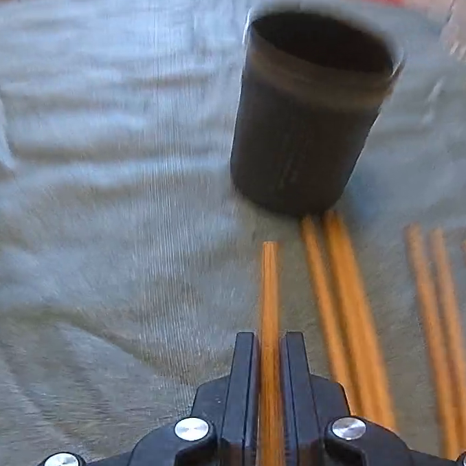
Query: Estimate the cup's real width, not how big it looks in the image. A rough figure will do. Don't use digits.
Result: Sixty-nine millimetres
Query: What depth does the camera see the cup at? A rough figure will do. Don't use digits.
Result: One hundred ninety-one millimetres
